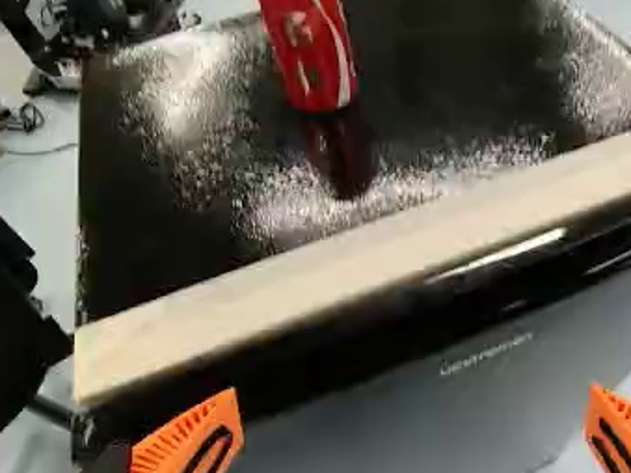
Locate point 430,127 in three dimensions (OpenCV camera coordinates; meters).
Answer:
(0.089, -0.084, 0.348)

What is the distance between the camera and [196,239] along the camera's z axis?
324mm

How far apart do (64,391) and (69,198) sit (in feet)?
2.549

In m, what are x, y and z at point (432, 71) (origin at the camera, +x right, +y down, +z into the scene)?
(0.103, -0.142, 0.397)

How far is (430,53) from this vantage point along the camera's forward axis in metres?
0.416

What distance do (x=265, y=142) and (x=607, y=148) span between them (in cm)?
25.6

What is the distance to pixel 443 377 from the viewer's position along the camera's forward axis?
0.923 feet

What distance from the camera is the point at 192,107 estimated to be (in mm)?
431

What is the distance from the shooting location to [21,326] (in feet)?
2.538

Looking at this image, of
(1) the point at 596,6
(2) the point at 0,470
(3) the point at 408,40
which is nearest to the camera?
(3) the point at 408,40

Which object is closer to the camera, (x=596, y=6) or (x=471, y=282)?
(x=471, y=282)

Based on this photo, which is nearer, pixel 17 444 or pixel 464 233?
pixel 464 233

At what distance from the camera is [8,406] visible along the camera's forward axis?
2.506 feet

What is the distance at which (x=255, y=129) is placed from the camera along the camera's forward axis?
0.391 metres

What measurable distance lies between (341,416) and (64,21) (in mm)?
2466

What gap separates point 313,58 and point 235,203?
124mm

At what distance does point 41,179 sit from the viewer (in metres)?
1.889
